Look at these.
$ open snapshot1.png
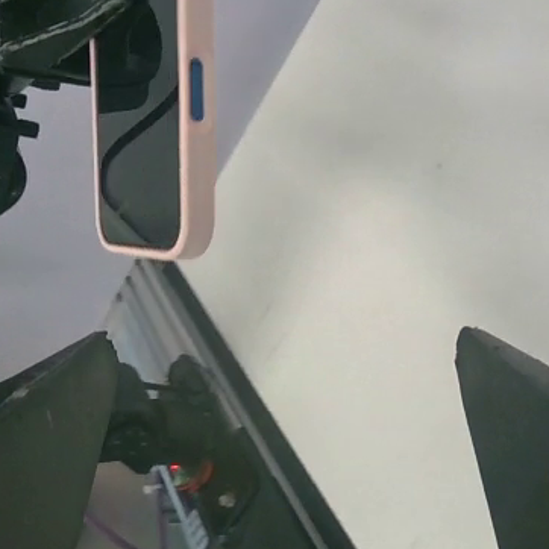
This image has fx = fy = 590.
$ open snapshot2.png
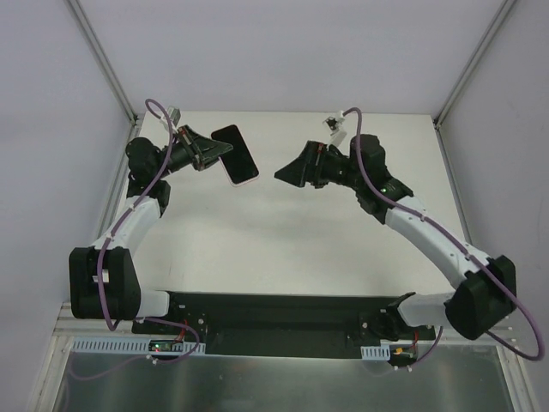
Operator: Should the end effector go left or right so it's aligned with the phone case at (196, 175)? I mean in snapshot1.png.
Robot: Should be left.
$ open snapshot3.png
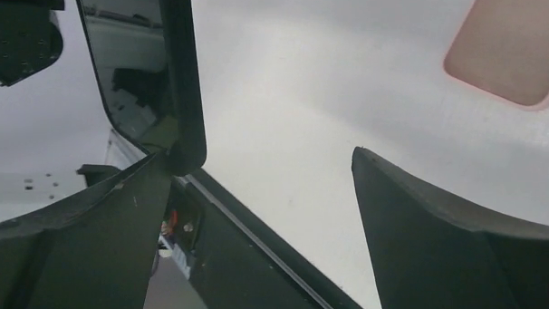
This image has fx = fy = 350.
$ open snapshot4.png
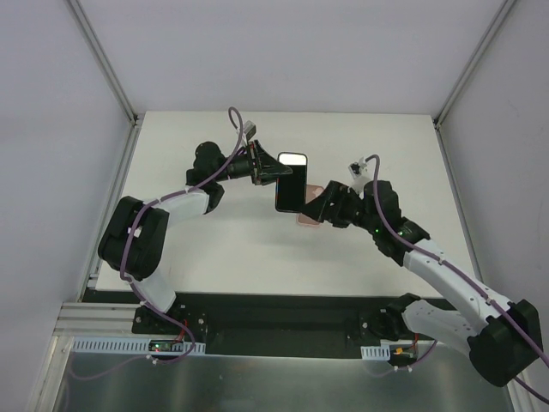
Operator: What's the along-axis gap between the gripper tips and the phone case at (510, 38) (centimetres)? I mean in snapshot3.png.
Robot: Looks like 11.4 cm.
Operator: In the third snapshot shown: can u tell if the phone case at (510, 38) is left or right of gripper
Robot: Easy: right.
